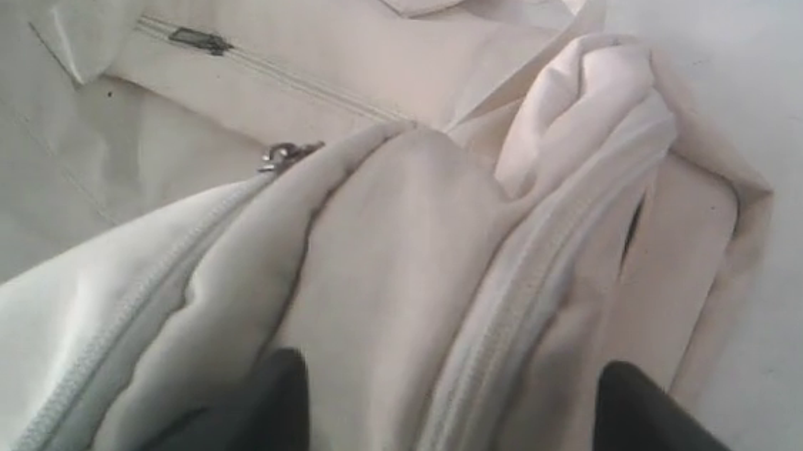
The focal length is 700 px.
Q: by how far is the zipper slider at [210, 43] above or below the gripper axis in the wrist cam image
Say it as you would aloud.
A: up by three centimetres
Q: is the zipper slider at [210, 43] on the gripper's right side
Reply YES or NO.
A: NO
Q: how far in front of the tool tip is the zipper slider at [210, 43], along the approach
Say it as you would aloud.
A: twenty-six centimetres
